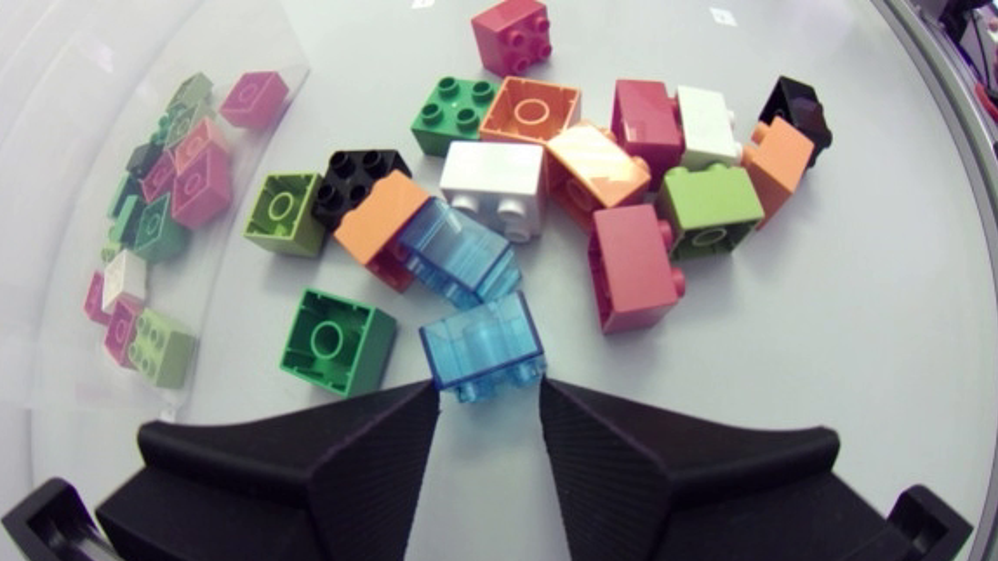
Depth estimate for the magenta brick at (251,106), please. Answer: 0.170 meters
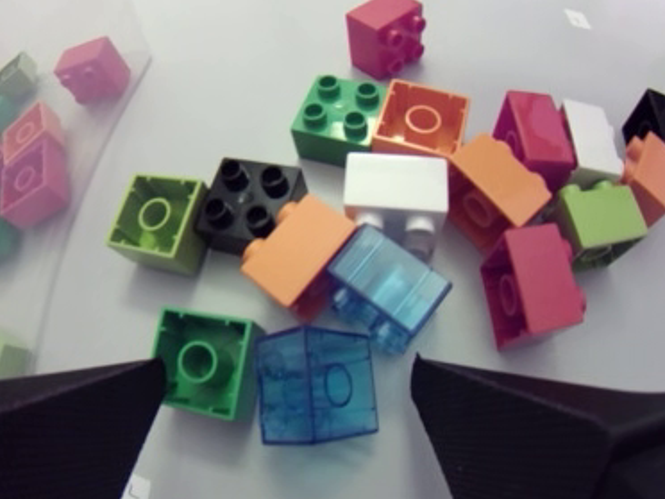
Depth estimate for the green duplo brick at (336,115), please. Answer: 0.147 meters
